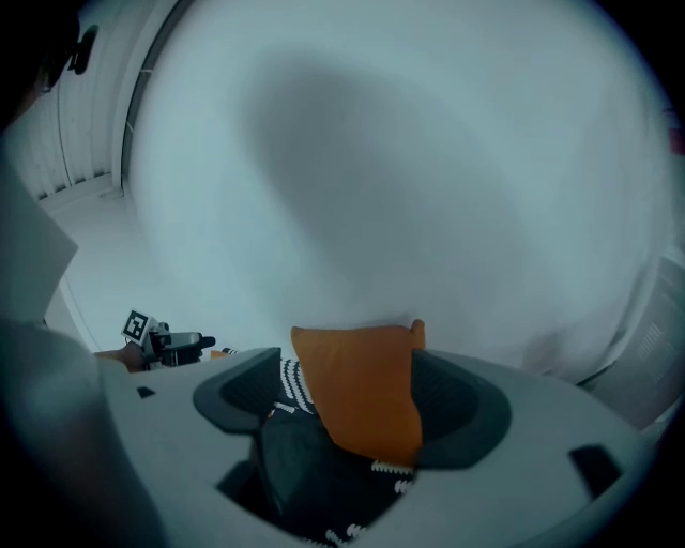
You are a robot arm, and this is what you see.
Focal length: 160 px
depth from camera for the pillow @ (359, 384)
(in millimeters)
314
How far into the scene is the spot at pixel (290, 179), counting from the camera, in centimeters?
30.5
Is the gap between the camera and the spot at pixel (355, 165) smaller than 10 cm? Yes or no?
No
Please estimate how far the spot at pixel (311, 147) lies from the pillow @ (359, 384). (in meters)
0.499
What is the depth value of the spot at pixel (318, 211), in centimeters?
31.7
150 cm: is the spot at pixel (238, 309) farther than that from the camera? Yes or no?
No
